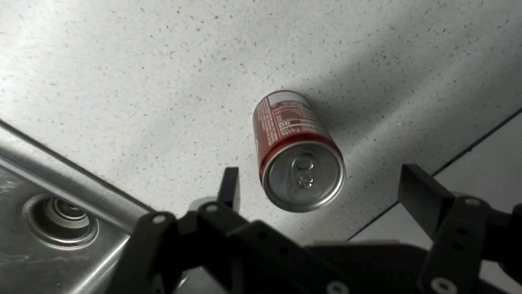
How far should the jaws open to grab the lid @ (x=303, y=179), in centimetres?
5.2 cm.
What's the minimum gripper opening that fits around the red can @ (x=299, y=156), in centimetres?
4.8 cm.
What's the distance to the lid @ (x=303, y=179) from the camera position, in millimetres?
190 mm.
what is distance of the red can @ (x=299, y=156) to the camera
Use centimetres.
18.4 cm.
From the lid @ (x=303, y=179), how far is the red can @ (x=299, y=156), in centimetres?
1.6 cm.
